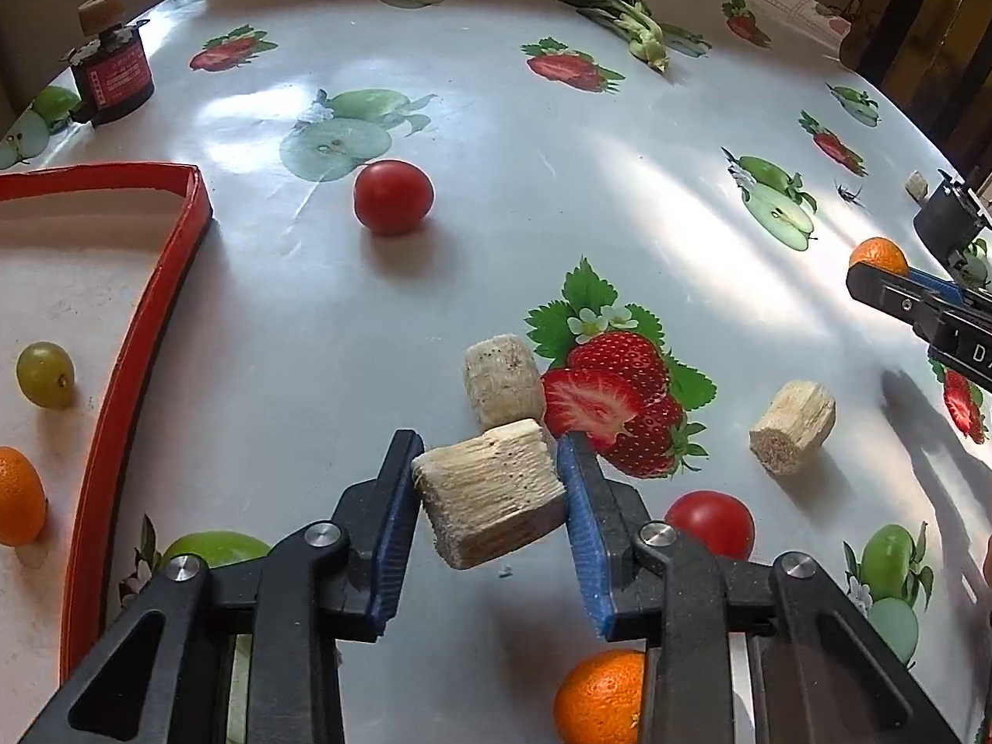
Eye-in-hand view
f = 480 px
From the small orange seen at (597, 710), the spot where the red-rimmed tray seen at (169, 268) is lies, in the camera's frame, 5.9 inches left, 4.7 inches up and 2.5 inches forward.
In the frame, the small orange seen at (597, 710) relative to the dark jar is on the right.
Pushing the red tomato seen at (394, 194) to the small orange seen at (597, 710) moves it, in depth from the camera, closer
